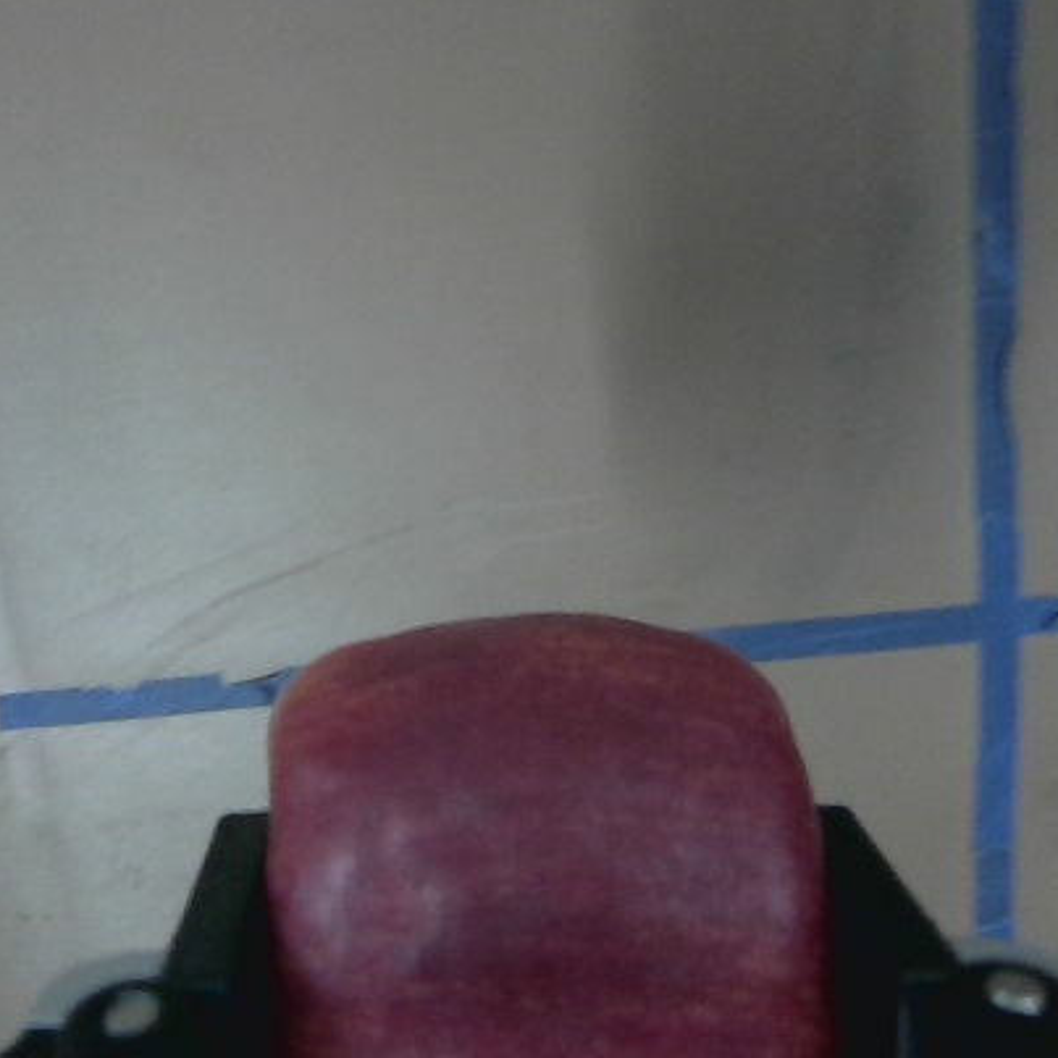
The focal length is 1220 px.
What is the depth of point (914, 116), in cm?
26.7
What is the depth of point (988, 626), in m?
0.295
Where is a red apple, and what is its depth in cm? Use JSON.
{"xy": [544, 846], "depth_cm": 12.4}
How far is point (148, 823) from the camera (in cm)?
31.8
